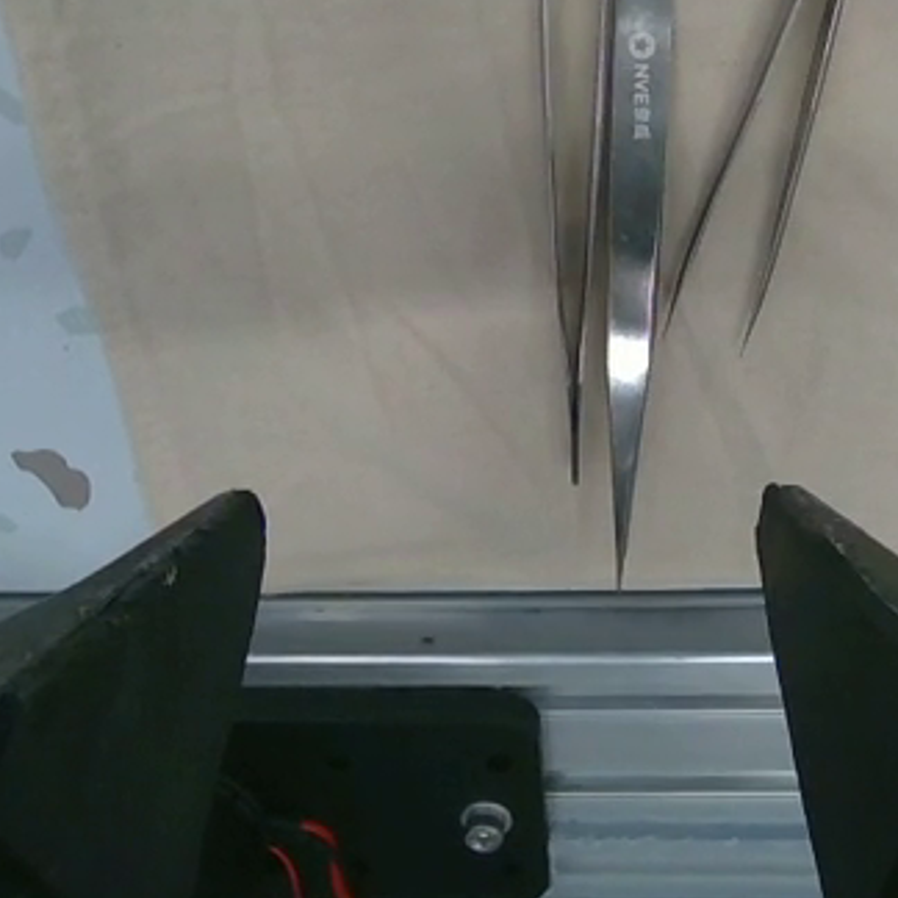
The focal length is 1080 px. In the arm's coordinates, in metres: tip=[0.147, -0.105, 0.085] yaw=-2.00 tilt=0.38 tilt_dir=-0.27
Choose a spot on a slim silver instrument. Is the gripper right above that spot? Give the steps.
Slim silver instrument: at (644, 67)
Going straight down, the gripper lands at: (548, 283)
Offset right in the picture ≈ 0.017 m
Offset up in the picture ≈ 0.043 m
Picture right, in the arm's axes = (cos(yaw), sin(yaw)) = (cos(-2.00), sin(-2.00)) = (-0.416, -0.909)
Picture up, in the arm's axes = (-sin(yaw), cos(yaw)) = (0.909, -0.416)
Move = offset right × picture right + offset up × picture up = 0.017 × (-0.416, -0.909) + 0.043 × (0.909, -0.416) = (0.032, -0.033) m
Goal = tip + move = (0.147, -0.105) + (0.032, -0.033) = (0.179, -0.138) m
Length of the move = √(0.032² + (-0.033)²) = 0.046 m
Lined up (within 0.02 m)? 0.046 ≥ 0.02, so no
